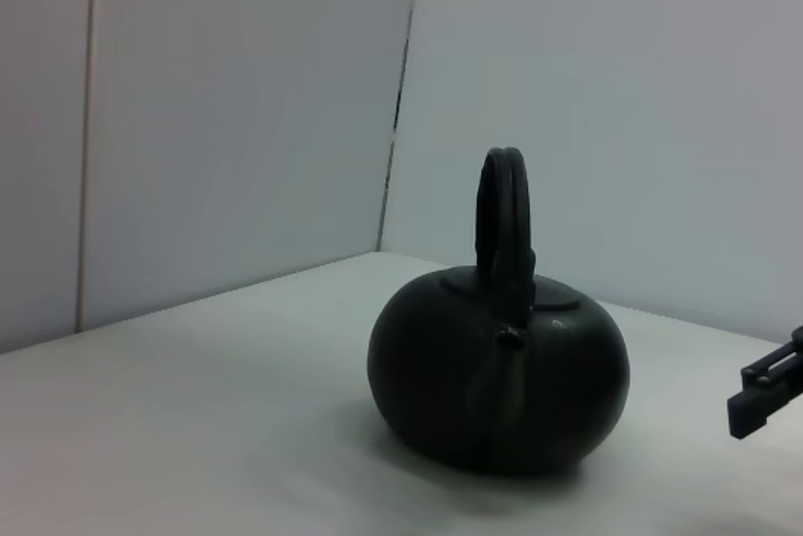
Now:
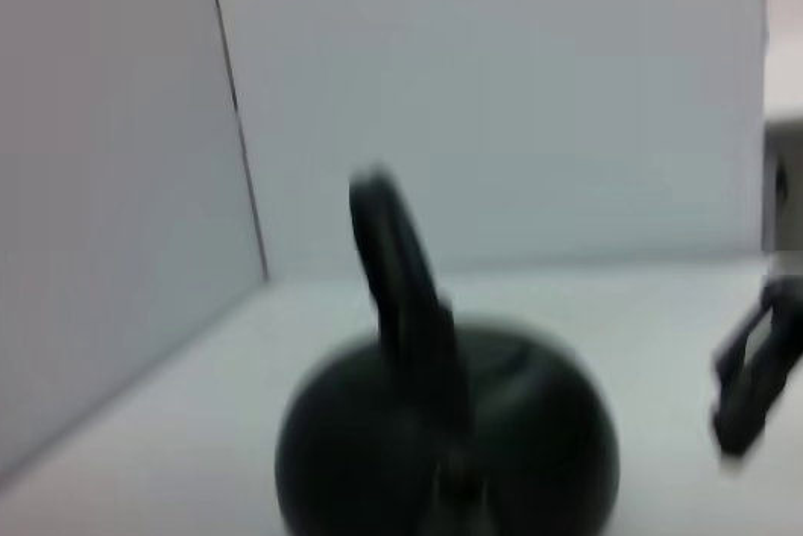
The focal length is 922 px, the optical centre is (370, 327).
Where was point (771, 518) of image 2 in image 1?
[728, 491]
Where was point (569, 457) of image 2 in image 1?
[589, 378]
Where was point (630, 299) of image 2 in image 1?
[680, 338]
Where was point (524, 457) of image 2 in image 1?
[557, 364]
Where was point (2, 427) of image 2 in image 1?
[162, 268]
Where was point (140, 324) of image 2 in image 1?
[277, 233]
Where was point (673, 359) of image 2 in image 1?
[698, 384]
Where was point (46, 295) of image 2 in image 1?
[222, 181]
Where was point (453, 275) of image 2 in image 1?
hidden
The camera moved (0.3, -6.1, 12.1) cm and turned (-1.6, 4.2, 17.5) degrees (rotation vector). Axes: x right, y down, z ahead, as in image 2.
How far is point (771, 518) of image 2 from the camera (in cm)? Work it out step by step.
Same point in image 1: (728, 491)
Lens distortion: small
Without the rotation = (728, 491) rotated by (1.6, -4.2, -17.5) degrees = (680, 359)
Parallax in y = 359 - 518 = -159 px
Pixels from centre = 359 - 327 = 32 px
Depth = (focal length * move down - pixels from centre * move ahead) / parallax = (922 * (-6.1) - 32 * 12.1) / (-159) = (-5624.2 - 387.2) / (-159) = -6011.4 / (-159) = 37.8 cm
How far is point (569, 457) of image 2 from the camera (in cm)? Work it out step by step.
Same point in image 1: (589, 378)
Lens distortion: small
Without the rotation = (589, 378) rotated by (1.6, -4.2, -17.5) degrees = (521, 295)
Parallax in y = 295 - 457 = -162 px
Pixels from centre = 295 - 327 = -32 px
Depth = (focal length * move down - pixels from centre * move ahead) / parallax = (922 * (-6.1) - (-32) * 12.1) / (-162) = (-5624.2 - (-387.2)) / (-162) = -5237 / (-162) = 32.3 cm
